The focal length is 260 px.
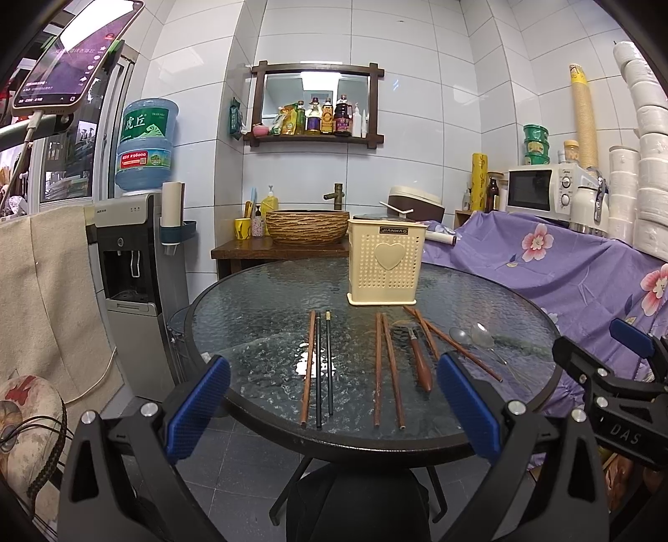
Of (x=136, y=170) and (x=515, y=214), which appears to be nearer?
(x=136, y=170)

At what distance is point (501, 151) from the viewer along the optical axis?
3.716 feet

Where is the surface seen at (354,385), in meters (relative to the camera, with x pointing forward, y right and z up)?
(0.267, 0.023, -0.114)

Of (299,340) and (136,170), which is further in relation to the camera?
(136,170)

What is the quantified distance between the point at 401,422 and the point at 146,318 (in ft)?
3.314

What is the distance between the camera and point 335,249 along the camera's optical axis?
104.0 centimetres

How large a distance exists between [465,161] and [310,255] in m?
1.211

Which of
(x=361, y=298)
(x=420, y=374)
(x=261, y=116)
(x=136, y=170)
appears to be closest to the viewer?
(x=420, y=374)

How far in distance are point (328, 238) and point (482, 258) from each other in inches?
25.90

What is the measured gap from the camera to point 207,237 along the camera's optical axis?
1028 mm

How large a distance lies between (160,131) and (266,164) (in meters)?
0.691

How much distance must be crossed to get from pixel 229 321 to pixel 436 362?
0.328m

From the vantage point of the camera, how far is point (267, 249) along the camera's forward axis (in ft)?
3.299

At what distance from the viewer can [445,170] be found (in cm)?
137.8

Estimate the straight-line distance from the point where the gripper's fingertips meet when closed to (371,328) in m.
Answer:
0.278

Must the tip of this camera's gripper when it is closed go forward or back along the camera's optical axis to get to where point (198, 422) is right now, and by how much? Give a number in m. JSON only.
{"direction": "back", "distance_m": 0.058}

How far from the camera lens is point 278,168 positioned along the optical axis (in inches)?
52.49

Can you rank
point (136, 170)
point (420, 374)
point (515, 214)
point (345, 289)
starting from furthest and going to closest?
point (515, 214)
point (136, 170)
point (345, 289)
point (420, 374)

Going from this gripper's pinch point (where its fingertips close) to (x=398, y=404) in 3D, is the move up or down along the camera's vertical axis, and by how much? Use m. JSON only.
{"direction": "down", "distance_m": 0.089}

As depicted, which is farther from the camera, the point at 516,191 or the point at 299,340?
the point at 516,191

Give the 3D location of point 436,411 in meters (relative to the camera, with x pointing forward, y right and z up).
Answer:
(0.220, 0.105, -0.131)

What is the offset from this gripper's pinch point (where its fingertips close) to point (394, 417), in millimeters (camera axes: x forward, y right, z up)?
(87, 59, -96)

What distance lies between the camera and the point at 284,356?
320mm

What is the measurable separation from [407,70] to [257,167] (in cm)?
115.0

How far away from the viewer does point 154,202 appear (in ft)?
2.403

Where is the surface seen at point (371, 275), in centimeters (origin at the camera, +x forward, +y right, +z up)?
(47.3, 7.0, 1.2)

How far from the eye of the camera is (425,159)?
135.5cm
